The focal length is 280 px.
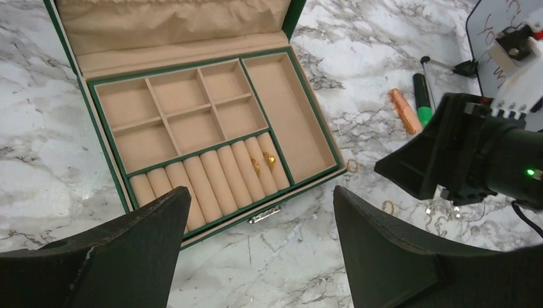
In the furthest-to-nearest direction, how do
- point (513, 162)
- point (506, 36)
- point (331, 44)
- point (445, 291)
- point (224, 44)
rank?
point (331, 44) > point (224, 44) > point (506, 36) > point (513, 162) > point (445, 291)

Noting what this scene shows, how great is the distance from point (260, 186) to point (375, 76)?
1.048 ft

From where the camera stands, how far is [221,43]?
29.5 centimetres

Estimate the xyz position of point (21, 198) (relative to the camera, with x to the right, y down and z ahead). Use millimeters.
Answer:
(-224, 37, 243)

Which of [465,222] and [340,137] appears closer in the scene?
[340,137]

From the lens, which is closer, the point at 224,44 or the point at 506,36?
the point at 506,36

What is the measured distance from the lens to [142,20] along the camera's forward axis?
23.3 cm

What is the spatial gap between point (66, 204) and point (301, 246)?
9.88 inches

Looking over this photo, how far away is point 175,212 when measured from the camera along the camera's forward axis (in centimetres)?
12.6

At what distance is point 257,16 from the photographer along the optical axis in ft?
0.956

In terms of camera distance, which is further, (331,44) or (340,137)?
(331,44)

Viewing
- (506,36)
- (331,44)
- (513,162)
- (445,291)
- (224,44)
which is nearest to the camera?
(445,291)

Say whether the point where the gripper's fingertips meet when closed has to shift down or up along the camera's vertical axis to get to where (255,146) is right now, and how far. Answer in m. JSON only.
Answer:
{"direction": "up", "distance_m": 0.030}

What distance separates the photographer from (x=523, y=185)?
0.679 ft

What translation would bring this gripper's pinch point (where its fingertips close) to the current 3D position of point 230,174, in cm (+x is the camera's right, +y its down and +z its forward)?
(-3.6, -0.2, 12.1)

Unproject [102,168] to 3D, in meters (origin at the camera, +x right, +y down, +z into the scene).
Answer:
(-0.172, 0.011, 0.275)

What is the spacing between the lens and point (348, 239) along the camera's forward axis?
0.120 metres

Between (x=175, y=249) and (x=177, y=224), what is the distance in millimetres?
11

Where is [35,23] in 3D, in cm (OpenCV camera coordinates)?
(-24.6, -13.8, 28.3)

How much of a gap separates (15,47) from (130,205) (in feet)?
0.682

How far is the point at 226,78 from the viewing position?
30.6 centimetres

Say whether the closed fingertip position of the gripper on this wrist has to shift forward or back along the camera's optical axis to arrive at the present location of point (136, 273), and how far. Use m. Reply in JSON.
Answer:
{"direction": "back", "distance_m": 0.060}

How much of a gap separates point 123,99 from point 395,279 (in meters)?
0.268

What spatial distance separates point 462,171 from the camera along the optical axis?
0.237 metres

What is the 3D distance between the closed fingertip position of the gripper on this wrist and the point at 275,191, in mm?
135

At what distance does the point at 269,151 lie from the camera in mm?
292

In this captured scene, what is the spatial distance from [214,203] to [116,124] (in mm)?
115
